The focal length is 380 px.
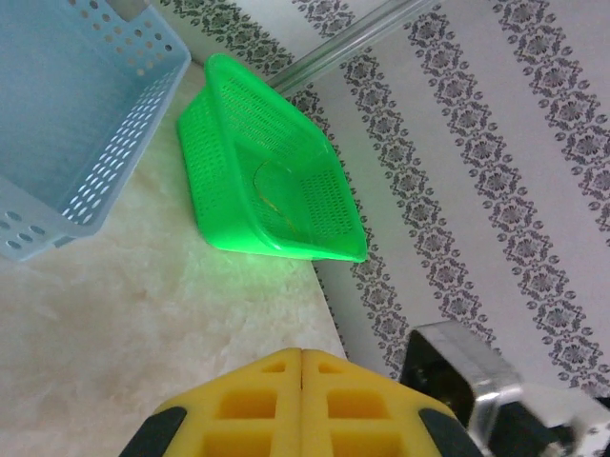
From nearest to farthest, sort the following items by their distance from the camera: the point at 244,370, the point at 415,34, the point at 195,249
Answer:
the point at 244,370 < the point at 195,249 < the point at 415,34

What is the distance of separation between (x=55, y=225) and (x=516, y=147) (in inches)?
25.62

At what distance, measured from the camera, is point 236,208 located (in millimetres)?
395

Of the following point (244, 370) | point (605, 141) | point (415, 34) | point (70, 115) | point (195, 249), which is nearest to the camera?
point (244, 370)

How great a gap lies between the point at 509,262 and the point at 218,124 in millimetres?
516

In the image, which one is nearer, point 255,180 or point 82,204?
point 82,204

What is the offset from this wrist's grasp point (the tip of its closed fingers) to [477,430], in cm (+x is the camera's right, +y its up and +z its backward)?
(6.4, -3.8, -4.1)

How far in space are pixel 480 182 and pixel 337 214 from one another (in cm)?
25.3

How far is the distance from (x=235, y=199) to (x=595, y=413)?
1.067 ft

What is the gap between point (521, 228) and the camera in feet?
2.005

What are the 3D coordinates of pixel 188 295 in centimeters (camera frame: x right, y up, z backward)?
(-11.8, -6.8, -39.9)

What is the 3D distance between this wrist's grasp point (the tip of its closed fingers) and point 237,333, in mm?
368

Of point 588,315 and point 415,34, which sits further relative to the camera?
point 415,34

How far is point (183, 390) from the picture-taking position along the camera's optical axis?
1.143ft

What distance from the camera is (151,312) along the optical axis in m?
0.351

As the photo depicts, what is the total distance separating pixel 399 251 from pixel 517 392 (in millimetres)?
581

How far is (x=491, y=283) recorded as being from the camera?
633mm

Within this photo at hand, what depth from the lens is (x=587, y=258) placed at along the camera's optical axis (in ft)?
1.879

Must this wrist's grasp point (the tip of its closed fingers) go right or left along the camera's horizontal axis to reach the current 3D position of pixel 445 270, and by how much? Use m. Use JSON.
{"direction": "right", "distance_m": 0.260}

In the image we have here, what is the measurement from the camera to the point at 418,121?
679 millimetres

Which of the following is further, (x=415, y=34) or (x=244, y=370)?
(x=415, y=34)

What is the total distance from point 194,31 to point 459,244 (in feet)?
1.837

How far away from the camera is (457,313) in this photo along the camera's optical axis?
0.658 m

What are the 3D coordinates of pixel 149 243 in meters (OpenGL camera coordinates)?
(-0.152, -0.012, -0.380)

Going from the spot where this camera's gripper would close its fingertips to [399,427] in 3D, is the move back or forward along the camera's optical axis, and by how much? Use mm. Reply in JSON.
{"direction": "back", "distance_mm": 35}

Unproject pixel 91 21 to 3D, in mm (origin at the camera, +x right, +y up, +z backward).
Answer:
(-219, 222, -391)

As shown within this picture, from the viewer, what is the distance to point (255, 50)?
677 millimetres
